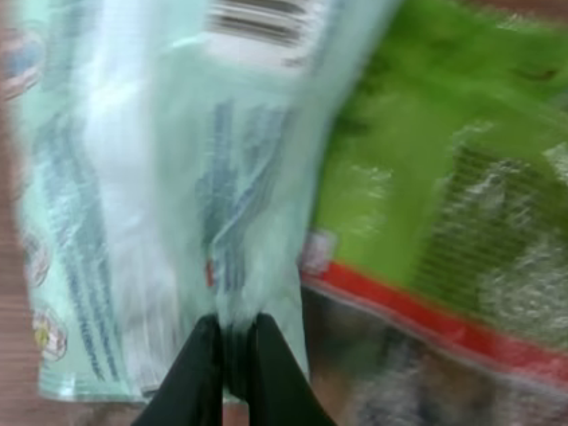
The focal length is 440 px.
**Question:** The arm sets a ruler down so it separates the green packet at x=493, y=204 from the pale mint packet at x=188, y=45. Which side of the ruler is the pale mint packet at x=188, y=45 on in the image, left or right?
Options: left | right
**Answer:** left

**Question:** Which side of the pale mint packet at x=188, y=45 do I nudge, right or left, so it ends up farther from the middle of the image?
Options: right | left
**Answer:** right

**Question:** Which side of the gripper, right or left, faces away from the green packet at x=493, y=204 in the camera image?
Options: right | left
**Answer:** left

